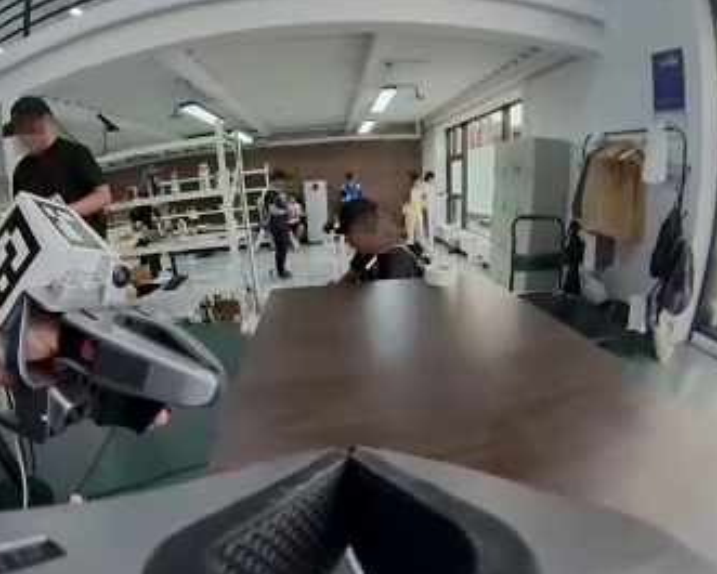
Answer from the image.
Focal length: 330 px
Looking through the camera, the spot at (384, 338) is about 2.5 ft away.
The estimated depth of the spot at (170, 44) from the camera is 6.7 ft.
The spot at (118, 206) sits 7.9 ft from the camera.
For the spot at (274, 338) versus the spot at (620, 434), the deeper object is the spot at (274, 338).
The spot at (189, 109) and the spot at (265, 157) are 6.1 ft apart.
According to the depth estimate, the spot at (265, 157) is 17.6 ft from the camera.
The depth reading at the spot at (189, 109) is 11.9 ft.
